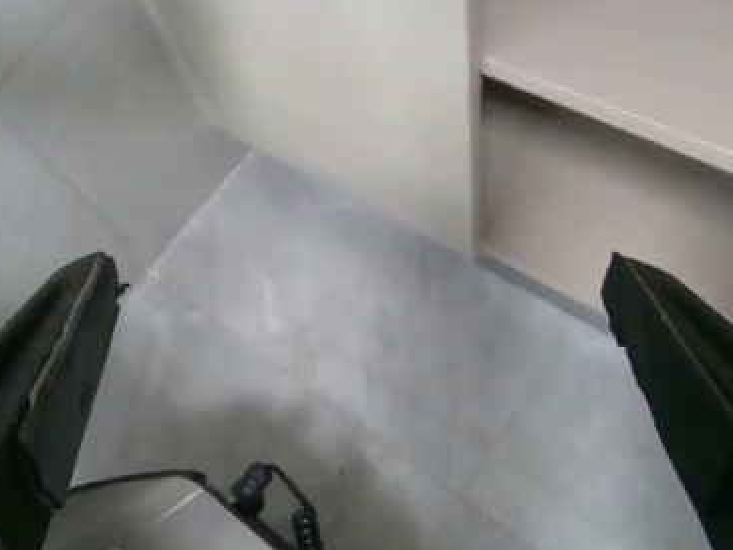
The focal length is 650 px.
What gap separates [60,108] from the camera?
29.28 inches

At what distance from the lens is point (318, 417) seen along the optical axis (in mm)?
891

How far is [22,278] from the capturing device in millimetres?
819

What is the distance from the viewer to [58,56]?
0.710 m

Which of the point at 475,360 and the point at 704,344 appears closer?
the point at 704,344

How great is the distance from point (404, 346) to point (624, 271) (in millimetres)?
782

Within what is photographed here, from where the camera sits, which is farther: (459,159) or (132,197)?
(132,197)

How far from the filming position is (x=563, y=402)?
83.2 centimetres

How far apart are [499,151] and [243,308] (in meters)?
0.433

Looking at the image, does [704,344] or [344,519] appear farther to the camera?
[344,519]

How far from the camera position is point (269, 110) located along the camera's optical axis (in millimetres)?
810

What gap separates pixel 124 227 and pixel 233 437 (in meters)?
0.345

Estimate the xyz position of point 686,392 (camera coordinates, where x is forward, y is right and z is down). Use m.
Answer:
(0.100, 0.048, 0.018)

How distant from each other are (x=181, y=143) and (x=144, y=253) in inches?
7.20

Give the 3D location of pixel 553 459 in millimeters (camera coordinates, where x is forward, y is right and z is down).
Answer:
(809, 228, 228)

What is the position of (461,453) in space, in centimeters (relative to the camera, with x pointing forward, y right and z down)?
(83.5, 12.1, 23.0)

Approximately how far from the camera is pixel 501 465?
820mm

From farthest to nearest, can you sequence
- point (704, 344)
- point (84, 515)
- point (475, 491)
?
1. point (475, 491)
2. point (84, 515)
3. point (704, 344)

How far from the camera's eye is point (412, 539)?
0.808 meters

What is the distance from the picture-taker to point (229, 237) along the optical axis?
1020 mm

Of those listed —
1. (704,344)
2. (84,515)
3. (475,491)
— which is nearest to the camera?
(704,344)

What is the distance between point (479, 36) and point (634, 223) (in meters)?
0.335

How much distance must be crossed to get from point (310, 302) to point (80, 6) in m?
0.483
